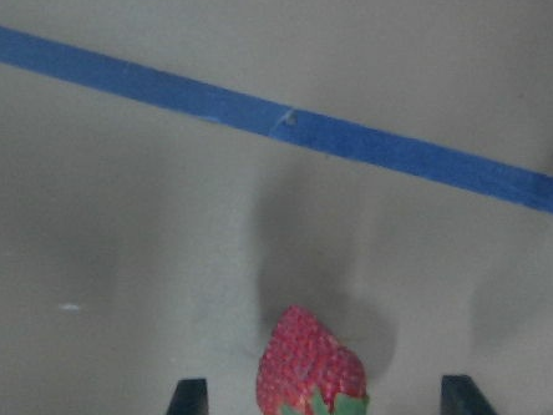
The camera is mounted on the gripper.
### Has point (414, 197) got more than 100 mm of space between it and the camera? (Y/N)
Y

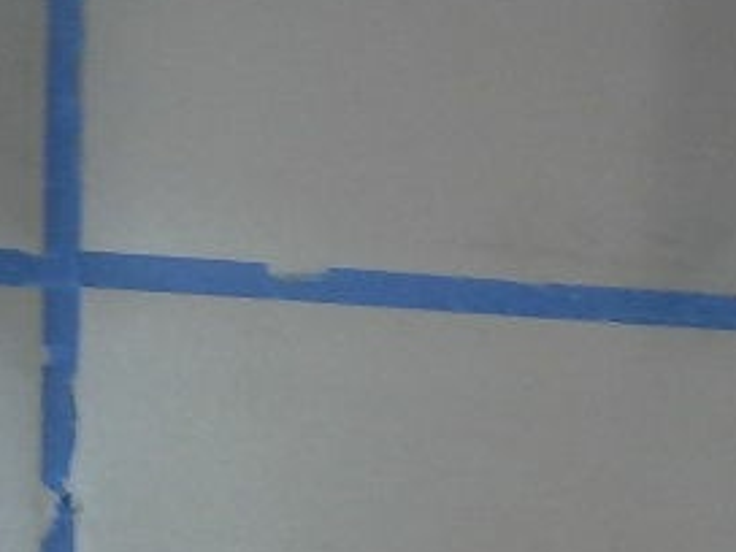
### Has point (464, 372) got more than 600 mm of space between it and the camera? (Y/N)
N

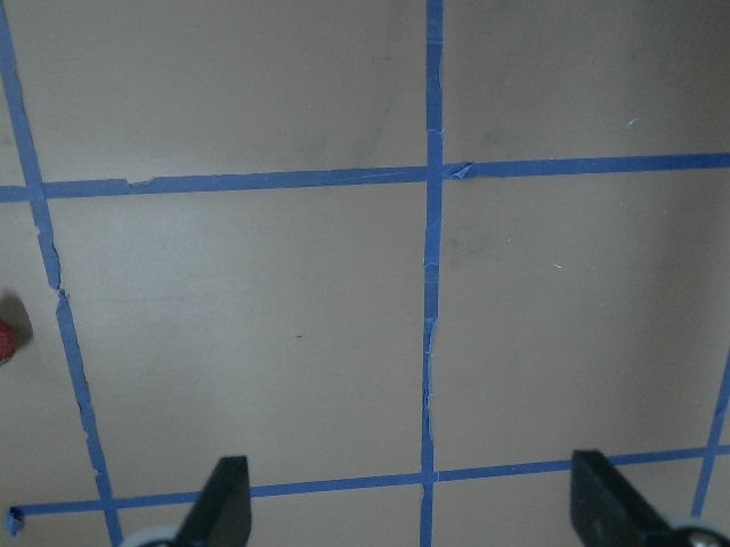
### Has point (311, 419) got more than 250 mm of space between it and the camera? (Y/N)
Y

